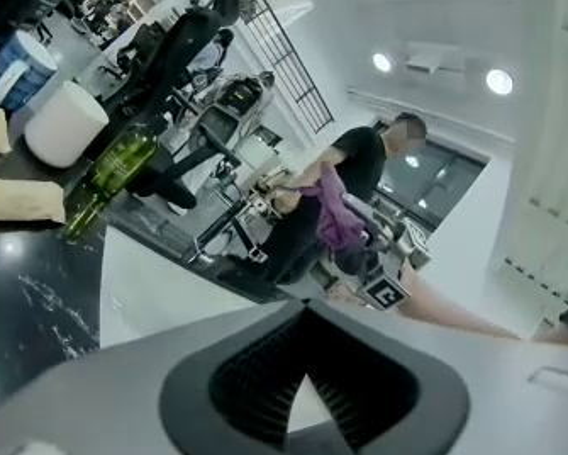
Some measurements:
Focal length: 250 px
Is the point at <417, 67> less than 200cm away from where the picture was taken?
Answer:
no
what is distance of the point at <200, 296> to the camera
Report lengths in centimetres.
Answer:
approx. 45.3cm
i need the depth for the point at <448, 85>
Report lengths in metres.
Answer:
approx. 4.349m
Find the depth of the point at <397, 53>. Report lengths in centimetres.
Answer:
approx. 478.0cm
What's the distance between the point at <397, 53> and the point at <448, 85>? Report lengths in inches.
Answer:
approx. 57.4in
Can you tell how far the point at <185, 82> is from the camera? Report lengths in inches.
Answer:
approx. 97.5in
